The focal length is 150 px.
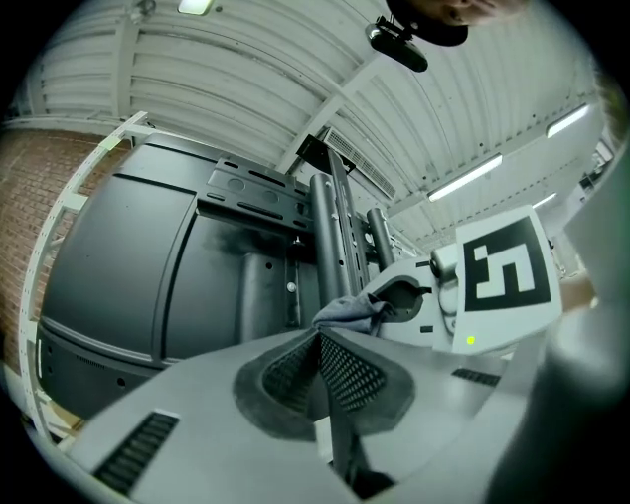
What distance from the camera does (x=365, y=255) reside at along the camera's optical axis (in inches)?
14.61

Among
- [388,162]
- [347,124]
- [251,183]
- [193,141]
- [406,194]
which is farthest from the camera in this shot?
[406,194]

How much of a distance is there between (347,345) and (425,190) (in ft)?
7.167

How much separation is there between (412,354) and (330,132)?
1.585m

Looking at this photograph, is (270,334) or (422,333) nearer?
(422,333)

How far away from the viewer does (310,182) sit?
1.075ft

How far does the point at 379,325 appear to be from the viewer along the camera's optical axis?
0.140 metres

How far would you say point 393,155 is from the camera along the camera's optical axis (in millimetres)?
1515

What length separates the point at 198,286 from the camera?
20.8 cm

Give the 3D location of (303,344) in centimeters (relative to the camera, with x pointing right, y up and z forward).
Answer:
(-0.7, -6.0, 8.8)

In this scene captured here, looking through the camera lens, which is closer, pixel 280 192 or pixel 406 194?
pixel 280 192

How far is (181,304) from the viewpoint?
0.592 ft

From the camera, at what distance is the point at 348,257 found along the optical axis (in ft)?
1.076

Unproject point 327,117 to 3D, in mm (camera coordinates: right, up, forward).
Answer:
(108, 1175, 1058)

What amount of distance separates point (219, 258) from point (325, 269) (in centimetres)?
19.4

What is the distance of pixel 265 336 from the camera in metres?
0.210

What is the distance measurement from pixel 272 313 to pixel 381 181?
1.887m

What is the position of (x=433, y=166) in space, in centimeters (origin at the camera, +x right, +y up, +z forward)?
(161.1, 116.9, 157.0)

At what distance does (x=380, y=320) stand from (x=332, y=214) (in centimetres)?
19.7

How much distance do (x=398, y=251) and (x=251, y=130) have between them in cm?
176.7

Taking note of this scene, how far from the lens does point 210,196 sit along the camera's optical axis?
0.200 metres

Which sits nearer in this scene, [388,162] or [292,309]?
[292,309]

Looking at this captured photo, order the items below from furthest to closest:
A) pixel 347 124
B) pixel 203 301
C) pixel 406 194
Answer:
pixel 406 194 > pixel 347 124 > pixel 203 301
